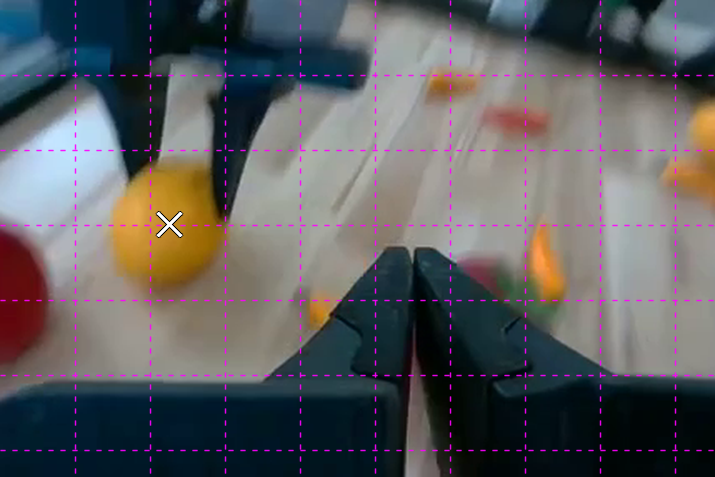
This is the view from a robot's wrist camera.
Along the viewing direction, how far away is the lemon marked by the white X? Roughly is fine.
26 centimetres.
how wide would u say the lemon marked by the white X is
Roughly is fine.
5 centimetres.
